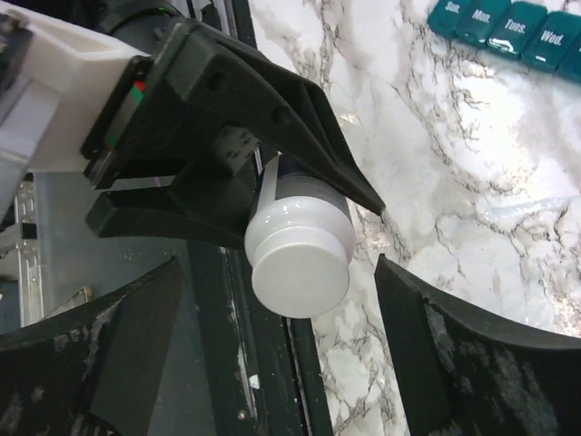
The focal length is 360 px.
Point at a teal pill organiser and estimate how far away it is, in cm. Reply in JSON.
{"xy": [523, 17], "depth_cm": 28.0}
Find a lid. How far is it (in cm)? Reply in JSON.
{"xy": [301, 265], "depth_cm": 13.5}
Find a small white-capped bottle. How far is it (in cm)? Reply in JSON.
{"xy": [300, 241], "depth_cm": 13.1}
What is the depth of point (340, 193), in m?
0.175
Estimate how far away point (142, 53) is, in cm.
12.9
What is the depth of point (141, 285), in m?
0.110
